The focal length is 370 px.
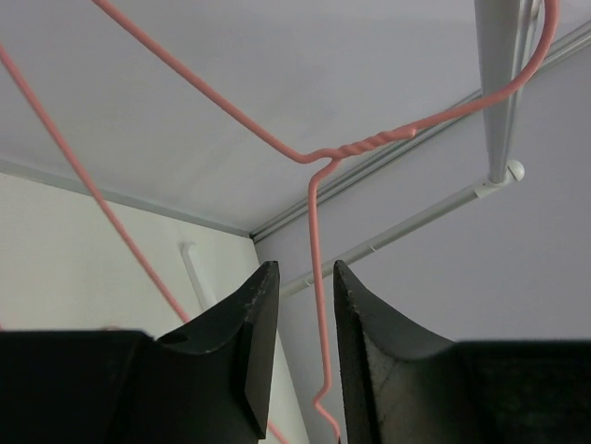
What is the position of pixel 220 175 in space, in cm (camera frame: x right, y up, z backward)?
(-16.2, 10.2, -79.6)

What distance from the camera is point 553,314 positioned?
2.213 ft

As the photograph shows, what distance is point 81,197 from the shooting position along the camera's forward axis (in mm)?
654

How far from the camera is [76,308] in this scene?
0.548 metres

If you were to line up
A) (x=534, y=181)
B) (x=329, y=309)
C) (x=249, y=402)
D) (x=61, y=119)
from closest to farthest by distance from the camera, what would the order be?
(x=249, y=402) → (x=61, y=119) → (x=534, y=181) → (x=329, y=309)

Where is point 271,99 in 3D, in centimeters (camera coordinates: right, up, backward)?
(-4.3, 21.8, -64.9)

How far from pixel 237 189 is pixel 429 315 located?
1.701 ft

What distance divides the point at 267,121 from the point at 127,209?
0.328m

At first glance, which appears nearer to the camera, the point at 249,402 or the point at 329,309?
the point at 249,402

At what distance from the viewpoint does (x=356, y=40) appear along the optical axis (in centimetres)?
59.2

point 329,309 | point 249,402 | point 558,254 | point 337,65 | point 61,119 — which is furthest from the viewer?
point 329,309

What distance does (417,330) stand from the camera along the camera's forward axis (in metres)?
0.078

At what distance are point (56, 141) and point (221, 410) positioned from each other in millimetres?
660

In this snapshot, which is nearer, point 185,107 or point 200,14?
point 200,14

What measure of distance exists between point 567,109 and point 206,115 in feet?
2.356

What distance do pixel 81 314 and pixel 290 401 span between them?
19.96 inches

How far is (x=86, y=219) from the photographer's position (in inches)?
25.16

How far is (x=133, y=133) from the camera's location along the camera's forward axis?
24.34 inches

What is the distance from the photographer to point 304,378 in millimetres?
912

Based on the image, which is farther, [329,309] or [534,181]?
[329,309]

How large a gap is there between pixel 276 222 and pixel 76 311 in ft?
1.927

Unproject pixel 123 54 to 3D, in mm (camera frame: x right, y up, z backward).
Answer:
(-233, 227, -495)

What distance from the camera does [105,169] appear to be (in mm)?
670
